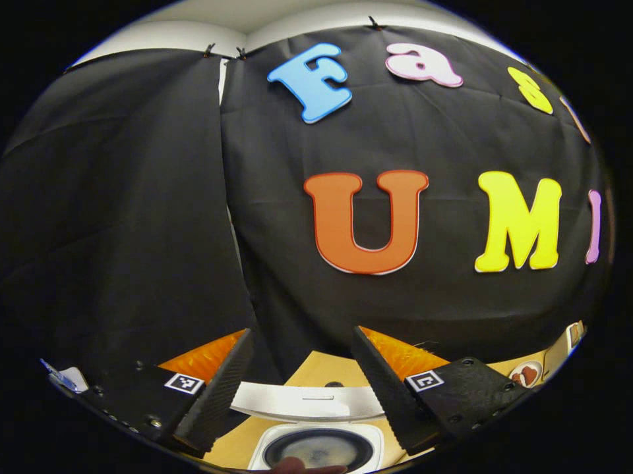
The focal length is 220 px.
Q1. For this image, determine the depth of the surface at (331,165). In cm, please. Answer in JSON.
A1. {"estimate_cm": 51.6}

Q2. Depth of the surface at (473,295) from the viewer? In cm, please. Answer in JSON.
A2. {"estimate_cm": 42.6}

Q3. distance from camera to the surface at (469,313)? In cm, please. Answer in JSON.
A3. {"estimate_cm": 43.4}

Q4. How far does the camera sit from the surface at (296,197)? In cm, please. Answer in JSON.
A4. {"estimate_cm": 56.7}

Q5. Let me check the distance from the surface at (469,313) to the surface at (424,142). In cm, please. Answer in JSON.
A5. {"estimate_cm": 52.5}

